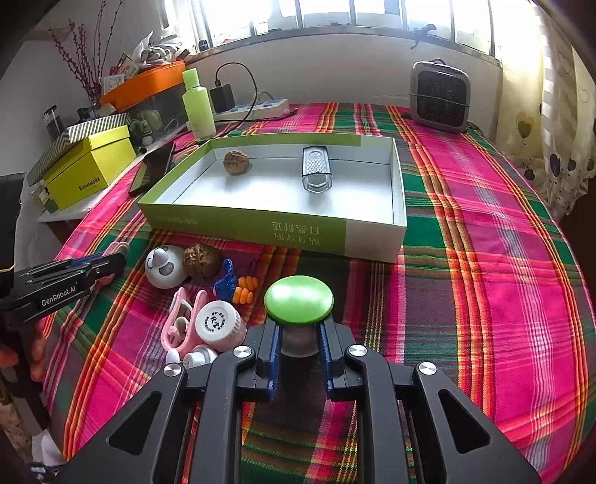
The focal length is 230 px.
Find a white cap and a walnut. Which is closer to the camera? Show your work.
White cap: at (218, 321), depth: about 11.8 cm
Walnut: at (236, 162), depth: about 24.1 cm
Depths: 11.8 < 24.1
Closer to the camera: white cap
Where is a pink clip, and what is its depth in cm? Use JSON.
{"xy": [178, 323], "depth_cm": 12.5}
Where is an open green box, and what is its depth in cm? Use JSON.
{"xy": [260, 223], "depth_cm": 15.8}
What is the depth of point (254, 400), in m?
0.064
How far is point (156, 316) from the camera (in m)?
0.145
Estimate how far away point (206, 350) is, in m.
0.109
